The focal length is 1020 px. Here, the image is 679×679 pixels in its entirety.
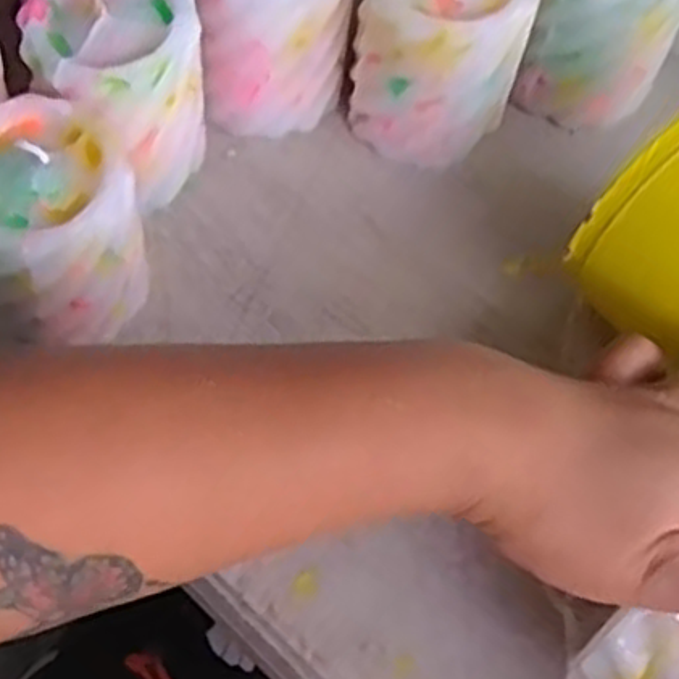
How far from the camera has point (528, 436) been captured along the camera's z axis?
0.289m

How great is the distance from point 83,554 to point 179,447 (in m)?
0.040

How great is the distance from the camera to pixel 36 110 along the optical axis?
0.383 meters

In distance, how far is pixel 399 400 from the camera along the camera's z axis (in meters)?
0.286

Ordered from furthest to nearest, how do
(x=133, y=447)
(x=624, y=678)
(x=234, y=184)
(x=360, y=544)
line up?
(x=234, y=184) > (x=360, y=544) > (x=624, y=678) > (x=133, y=447)

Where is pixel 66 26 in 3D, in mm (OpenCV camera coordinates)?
(-105, -117, 403)

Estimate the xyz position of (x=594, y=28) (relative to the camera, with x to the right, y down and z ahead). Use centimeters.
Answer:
(9.8, -12.0, 45.4)

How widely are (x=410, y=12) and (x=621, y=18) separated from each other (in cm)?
8.7

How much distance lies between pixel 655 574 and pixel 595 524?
0.068 feet

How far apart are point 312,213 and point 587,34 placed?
129 millimetres

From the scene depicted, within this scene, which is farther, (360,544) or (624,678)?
(360,544)

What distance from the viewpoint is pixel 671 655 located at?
300 mm

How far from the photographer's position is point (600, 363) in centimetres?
36.4

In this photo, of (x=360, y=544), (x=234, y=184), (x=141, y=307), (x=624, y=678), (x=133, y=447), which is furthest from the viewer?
(x=234, y=184)

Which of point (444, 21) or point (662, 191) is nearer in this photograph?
point (662, 191)

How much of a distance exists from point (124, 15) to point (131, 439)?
203 millimetres

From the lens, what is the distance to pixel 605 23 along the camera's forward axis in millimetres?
450

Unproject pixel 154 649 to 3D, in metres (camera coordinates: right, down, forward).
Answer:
(-0.094, 0.158, 0.500)

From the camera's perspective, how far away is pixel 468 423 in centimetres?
28.7

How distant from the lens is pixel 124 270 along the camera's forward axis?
1.280 ft

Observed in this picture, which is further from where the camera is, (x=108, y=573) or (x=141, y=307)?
(x=141, y=307)

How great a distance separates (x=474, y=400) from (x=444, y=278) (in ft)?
0.517

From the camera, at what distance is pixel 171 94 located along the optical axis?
16.05 inches
